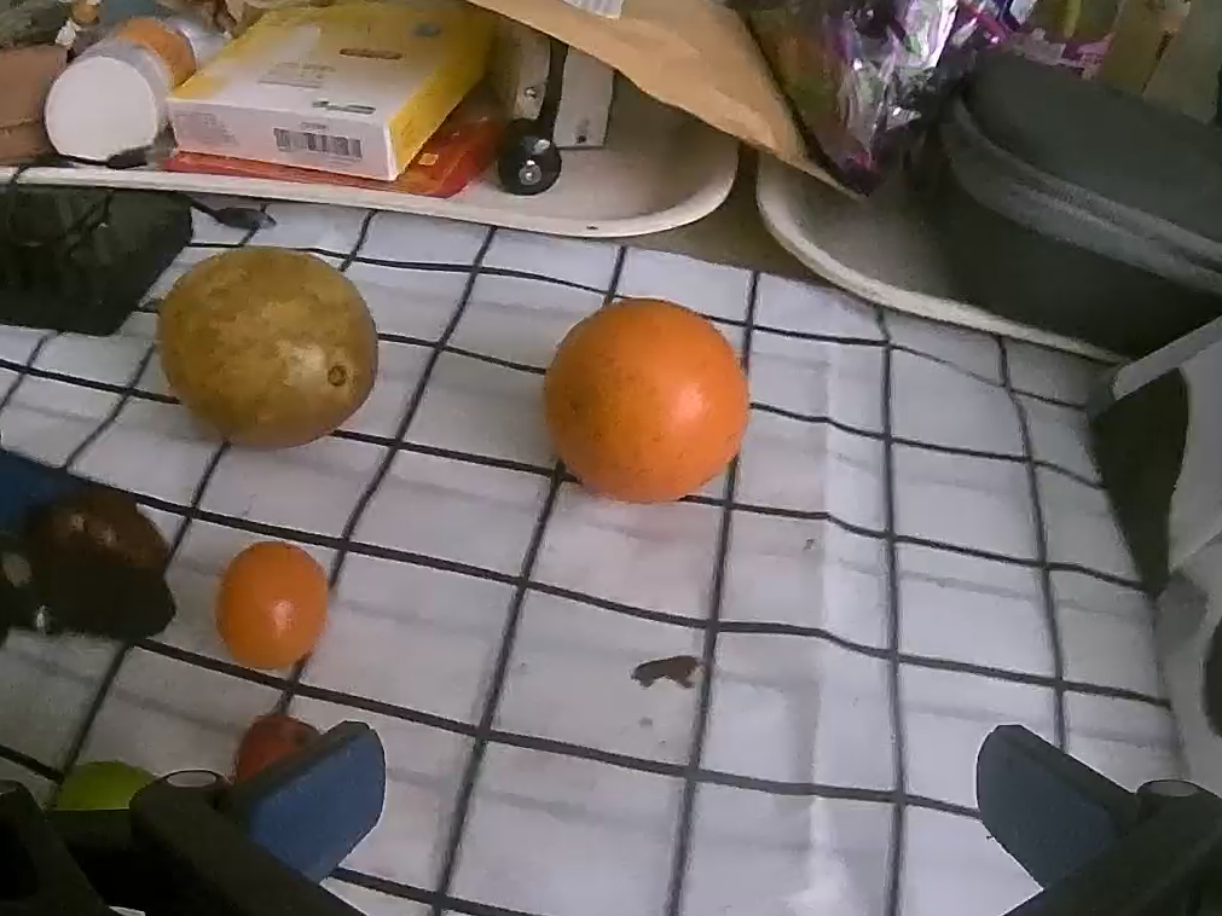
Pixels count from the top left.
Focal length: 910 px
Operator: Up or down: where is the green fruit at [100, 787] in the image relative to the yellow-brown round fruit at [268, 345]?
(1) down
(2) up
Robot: (1) down
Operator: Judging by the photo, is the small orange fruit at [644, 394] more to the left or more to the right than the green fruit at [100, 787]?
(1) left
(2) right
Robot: (2) right
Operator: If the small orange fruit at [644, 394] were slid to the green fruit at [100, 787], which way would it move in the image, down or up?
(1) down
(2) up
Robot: (1) down
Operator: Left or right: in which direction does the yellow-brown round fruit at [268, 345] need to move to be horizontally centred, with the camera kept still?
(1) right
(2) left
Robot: (1) right
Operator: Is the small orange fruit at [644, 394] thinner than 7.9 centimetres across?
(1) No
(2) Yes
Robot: (2) Yes
